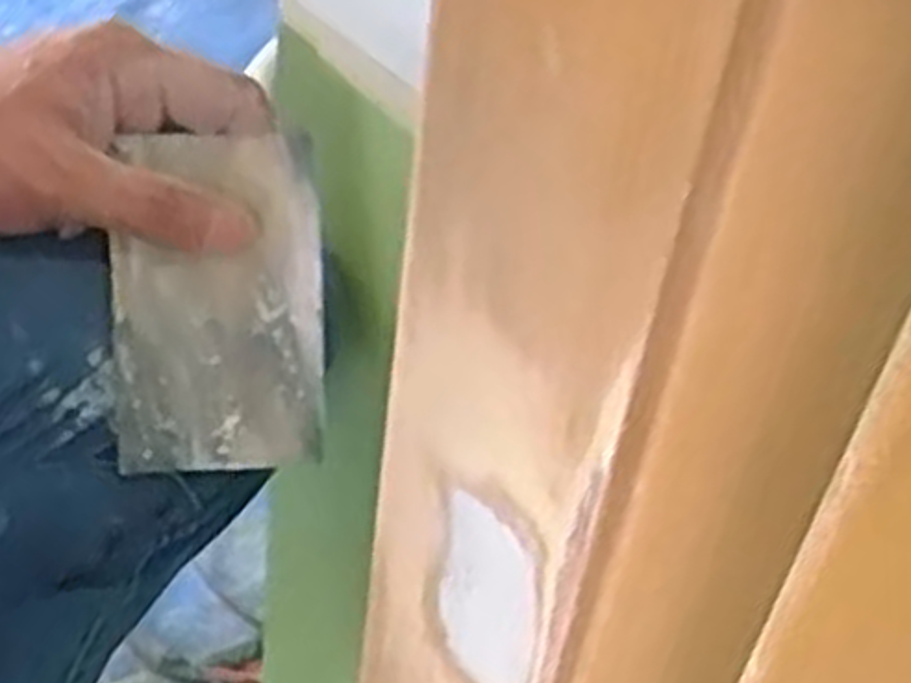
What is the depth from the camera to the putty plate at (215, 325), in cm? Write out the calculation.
Opposite edges: (213, 135), (222, 470)
Actual span across the view ≈ 11.5 cm
Span in pixels = √((222 − 213)² + (470 − 135)²) = 335 px
Focal length ≈ 1390 px
Depth = focal length × actual span / span in pixels = 1390 × 11.5 / 335 = 47.7 cm
